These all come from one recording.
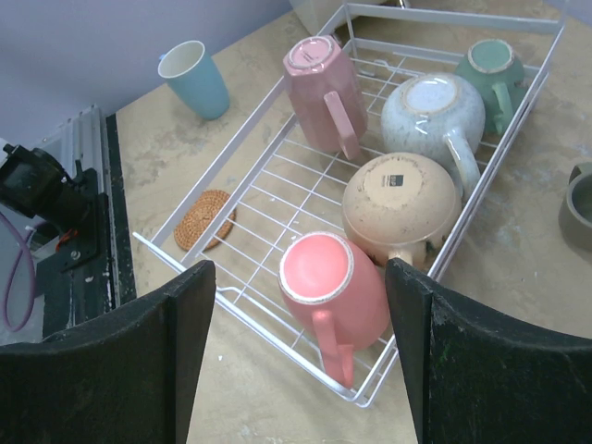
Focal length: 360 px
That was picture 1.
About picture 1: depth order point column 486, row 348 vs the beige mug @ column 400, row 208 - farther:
The beige mug @ column 400, row 208.
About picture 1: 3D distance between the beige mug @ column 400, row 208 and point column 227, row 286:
10.3 in.
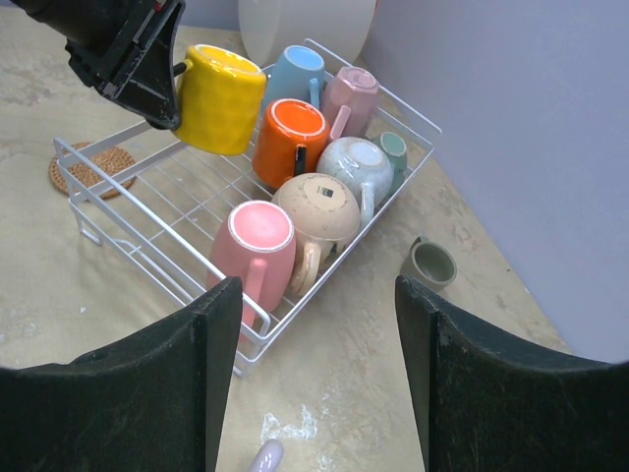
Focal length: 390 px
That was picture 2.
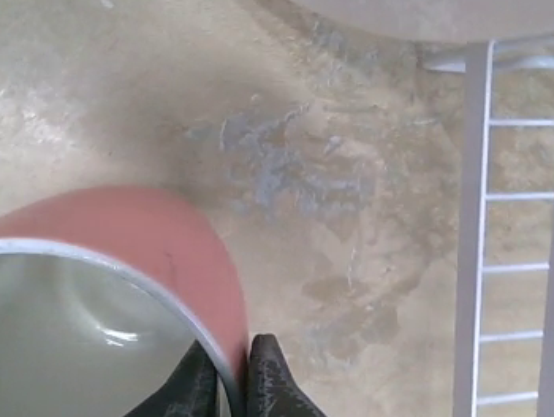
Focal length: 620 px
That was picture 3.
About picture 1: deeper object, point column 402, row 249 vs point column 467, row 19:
Point column 467, row 19.
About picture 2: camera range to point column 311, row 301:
18.9 in.
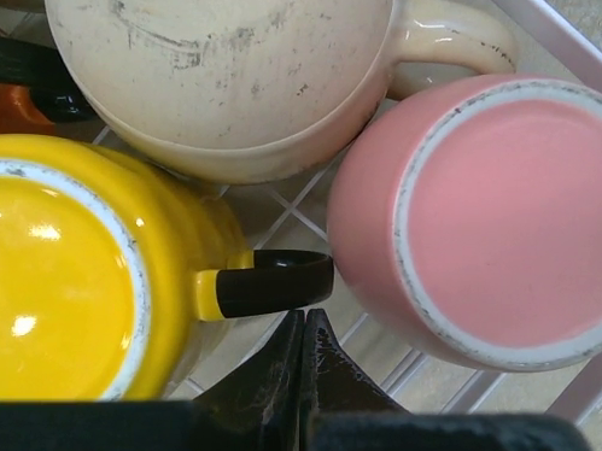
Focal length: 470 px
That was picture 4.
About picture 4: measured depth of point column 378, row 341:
9.4 in.
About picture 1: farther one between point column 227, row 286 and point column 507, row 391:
Point column 227, row 286.
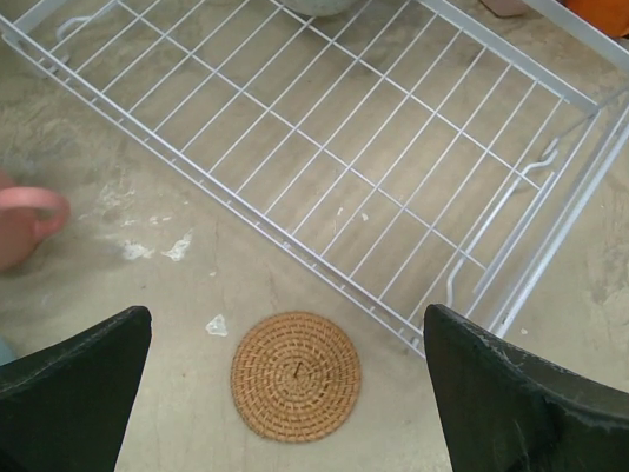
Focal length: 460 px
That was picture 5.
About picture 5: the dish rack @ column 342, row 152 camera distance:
16.0 in.
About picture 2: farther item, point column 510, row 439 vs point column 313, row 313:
Point column 313, row 313.
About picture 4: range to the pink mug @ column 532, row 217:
3.5 in.
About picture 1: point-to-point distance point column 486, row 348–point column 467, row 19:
17.3 in.
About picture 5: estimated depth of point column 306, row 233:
15.1 in.
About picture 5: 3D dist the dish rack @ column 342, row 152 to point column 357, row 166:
0.7 in.
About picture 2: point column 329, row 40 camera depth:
25.3 in.
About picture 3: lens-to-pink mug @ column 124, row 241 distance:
4.8 in.
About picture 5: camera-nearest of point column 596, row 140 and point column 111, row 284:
Point column 111, row 284.
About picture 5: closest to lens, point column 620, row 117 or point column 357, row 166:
Point column 620, row 117.
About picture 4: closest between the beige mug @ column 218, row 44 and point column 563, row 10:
The beige mug @ column 218, row 44.
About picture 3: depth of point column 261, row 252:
9.9 in.
